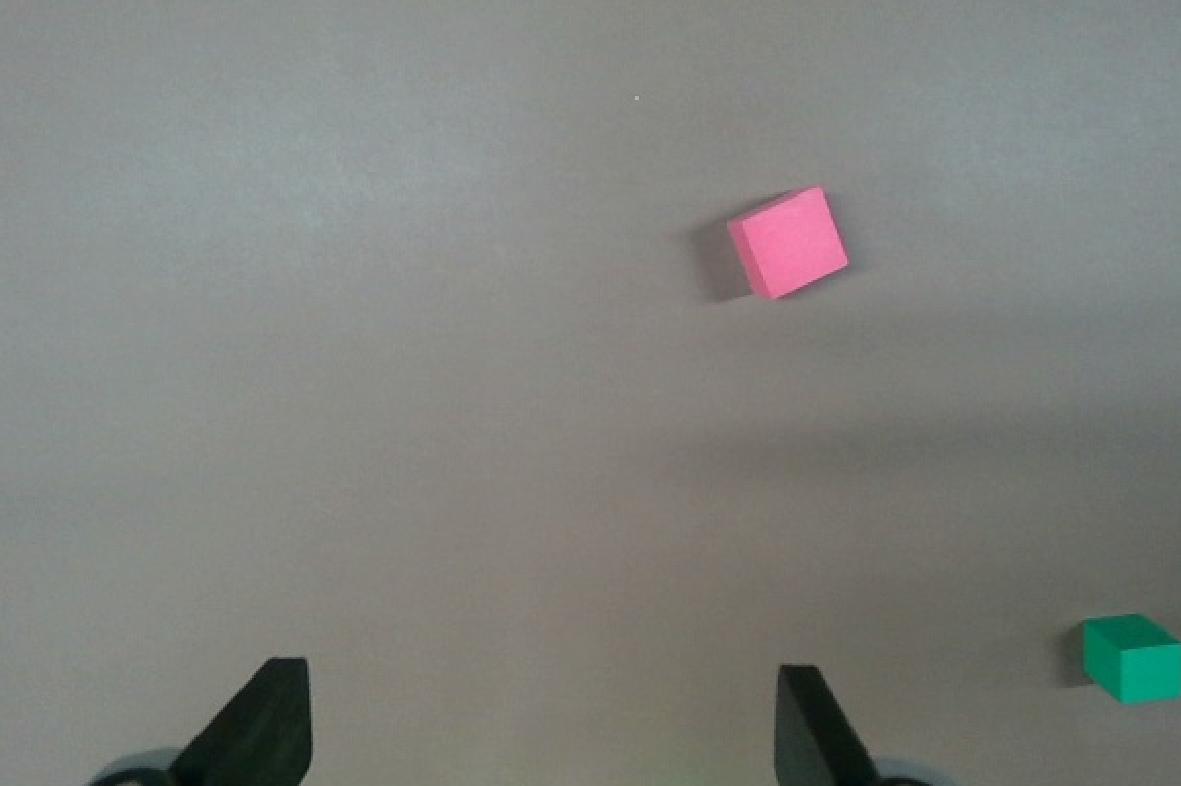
Question: In pixel coordinates, is x of the green cube at column 1130, row 656 minus x of the pink foam cube at column 789, row 246 positive or negative?
Answer: positive

Question: When the pink foam cube at column 789, row 246 is spotted before the green cube at column 1130, row 656 during a straight side-to-side glance across the photo, toward which side, left or right, is the glance moving?
Answer: right

Question: Sweeping a ruler's edge bottom-to-top across the picture, which object does it meet first, the green cube at column 1130, row 656 or the pink foam cube at column 789, row 246?
Answer: the green cube

